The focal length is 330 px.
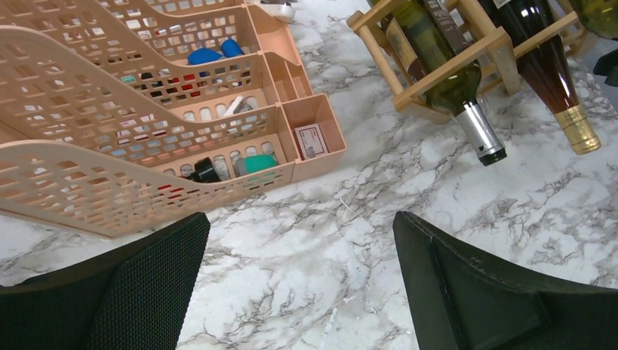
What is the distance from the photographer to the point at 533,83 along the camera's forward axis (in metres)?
0.429

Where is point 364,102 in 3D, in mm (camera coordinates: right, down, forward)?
(92, -118, 536)

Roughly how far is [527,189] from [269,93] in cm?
44.3

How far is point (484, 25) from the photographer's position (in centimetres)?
31.5

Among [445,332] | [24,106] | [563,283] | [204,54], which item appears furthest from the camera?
[204,54]

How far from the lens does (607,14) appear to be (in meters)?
0.213

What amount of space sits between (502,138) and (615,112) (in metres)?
0.261

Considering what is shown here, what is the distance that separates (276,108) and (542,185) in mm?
459

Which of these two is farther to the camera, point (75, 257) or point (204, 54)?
point (204, 54)

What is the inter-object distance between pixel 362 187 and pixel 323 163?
94 mm

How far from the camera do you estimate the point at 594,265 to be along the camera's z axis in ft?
1.651

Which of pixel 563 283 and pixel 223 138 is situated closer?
pixel 563 283

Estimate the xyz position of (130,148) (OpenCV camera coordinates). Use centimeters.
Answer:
(-21.8, -3.2, 40.1)

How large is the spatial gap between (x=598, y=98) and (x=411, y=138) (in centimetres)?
40.2

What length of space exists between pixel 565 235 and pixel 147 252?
2.053 ft

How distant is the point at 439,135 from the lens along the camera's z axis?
21.14 inches

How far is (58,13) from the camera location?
0.292 meters

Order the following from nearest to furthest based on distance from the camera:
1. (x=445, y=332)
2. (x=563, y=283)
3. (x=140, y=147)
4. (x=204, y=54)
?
1. (x=563, y=283)
2. (x=445, y=332)
3. (x=140, y=147)
4. (x=204, y=54)

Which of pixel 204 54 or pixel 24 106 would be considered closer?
pixel 24 106

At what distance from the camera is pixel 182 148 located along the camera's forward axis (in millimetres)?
439

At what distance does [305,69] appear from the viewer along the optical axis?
0.541 metres

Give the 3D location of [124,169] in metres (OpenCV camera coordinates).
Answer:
(-0.146, -0.004, 0.261)

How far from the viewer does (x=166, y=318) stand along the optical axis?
108 millimetres
